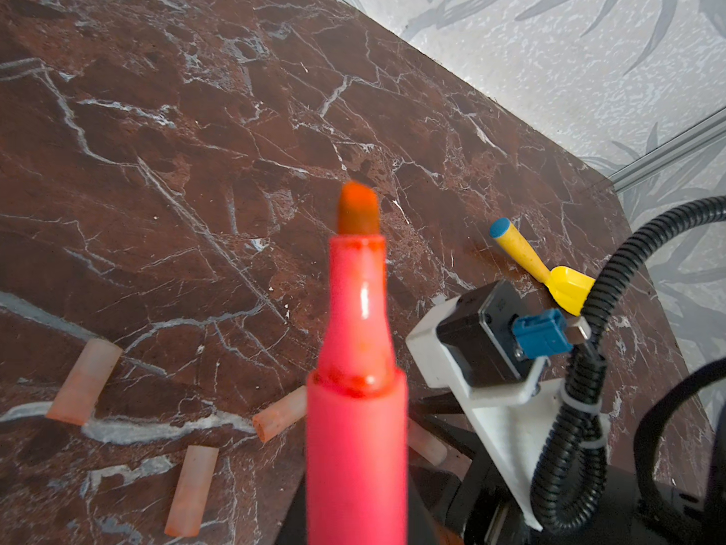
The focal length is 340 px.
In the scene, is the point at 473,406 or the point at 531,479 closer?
the point at 531,479

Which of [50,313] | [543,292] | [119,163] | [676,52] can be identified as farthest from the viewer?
[676,52]

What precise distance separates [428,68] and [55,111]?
1.454 ft

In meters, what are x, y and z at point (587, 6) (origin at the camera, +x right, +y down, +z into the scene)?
(0.327, -0.362, 0.499)

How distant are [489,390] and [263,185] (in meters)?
0.21

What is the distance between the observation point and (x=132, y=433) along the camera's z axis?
0.17 meters

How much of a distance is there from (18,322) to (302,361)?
14.7 centimetres

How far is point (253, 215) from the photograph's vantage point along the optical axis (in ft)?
0.83

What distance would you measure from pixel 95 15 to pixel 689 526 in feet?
1.41

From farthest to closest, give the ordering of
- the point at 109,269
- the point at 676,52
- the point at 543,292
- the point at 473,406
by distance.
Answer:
the point at 676,52 > the point at 543,292 > the point at 109,269 > the point at 473,406

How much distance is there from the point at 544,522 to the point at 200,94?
31.6 cm

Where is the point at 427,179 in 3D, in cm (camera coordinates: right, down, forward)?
(7.3, -9.8, 38.7)

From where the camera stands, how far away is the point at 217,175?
248 mm

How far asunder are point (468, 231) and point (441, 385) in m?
0.27

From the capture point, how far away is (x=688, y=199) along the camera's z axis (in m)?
0.69

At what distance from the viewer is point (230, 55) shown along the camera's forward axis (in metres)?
0.30

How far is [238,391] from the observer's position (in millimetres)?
202

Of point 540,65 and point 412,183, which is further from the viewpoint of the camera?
point 540,65

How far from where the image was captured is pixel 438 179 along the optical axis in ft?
1.31

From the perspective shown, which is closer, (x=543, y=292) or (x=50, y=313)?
(x=50, y=313)

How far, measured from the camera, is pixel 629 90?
2.019 ft

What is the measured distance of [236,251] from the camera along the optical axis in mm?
235

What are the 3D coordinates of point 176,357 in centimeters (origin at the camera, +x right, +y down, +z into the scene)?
(-10.7, 4.6, 19.2)
